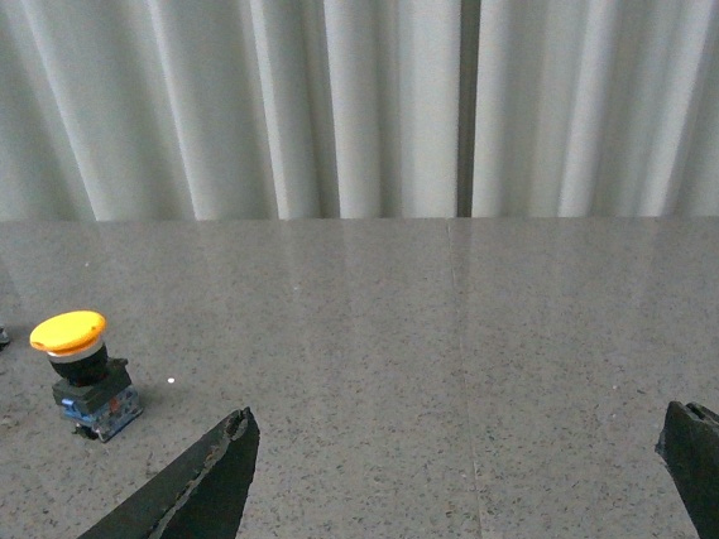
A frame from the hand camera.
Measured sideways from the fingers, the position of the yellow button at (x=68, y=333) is 20.1 centimeters to the left.
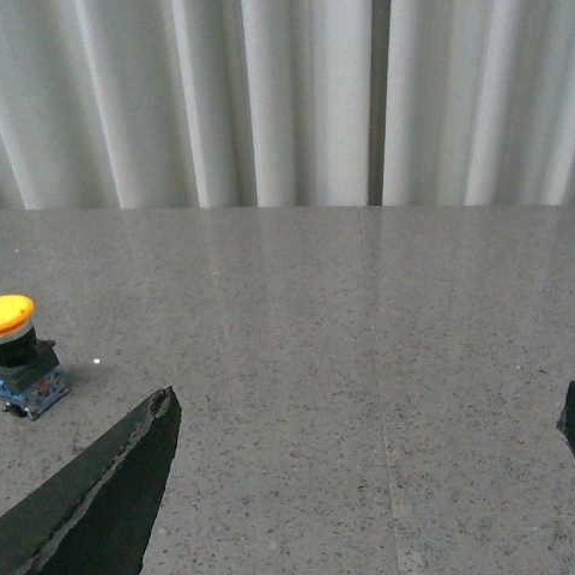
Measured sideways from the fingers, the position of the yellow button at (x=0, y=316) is 20.0 centimeters to the left.
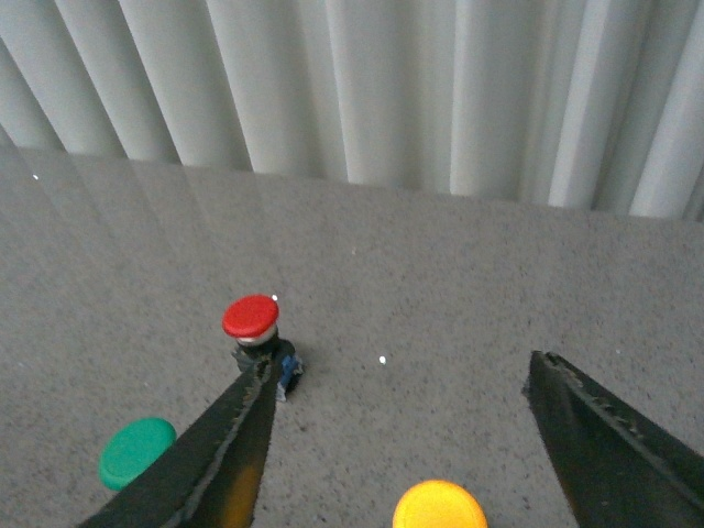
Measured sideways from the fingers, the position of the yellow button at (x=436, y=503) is 2.7 centimeters to the right.
